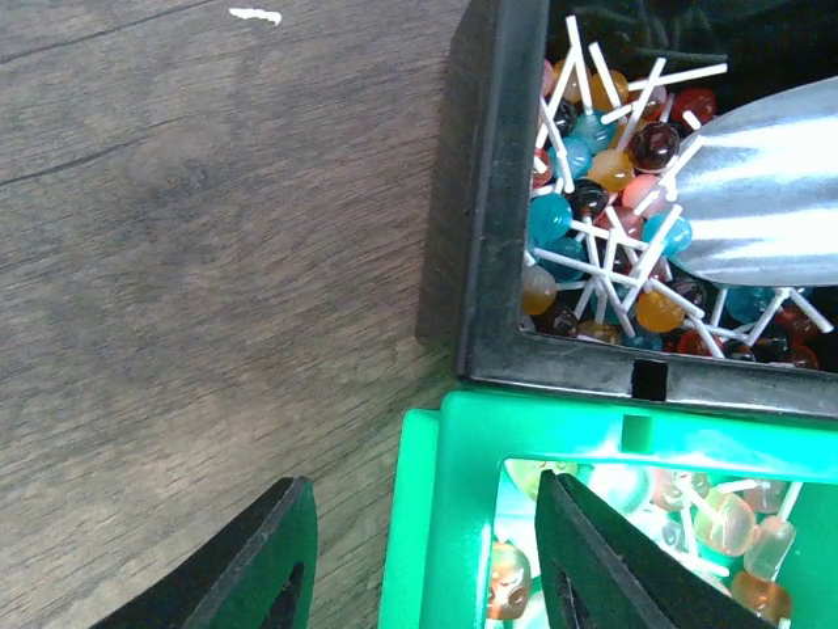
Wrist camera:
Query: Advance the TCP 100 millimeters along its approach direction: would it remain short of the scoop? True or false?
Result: False
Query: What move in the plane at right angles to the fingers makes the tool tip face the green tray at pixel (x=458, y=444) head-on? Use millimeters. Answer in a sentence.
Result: Adjust 5 millimeters to the right and 17 millimeters up.
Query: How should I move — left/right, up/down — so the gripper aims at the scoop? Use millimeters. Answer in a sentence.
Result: Move 101 millimeters to the right and 42 millimeters up.
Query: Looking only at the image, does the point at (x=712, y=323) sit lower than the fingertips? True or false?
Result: False.
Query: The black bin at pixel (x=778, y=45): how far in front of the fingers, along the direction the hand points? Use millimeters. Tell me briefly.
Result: Approximately 128 millimeters.
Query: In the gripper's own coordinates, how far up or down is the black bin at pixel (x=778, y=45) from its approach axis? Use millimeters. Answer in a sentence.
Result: The gripper's vertical error to the black bin at pixel (x=778, y=45), expressed in its own frame, is 84 millimeters up.
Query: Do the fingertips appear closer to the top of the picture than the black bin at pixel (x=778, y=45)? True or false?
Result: False.
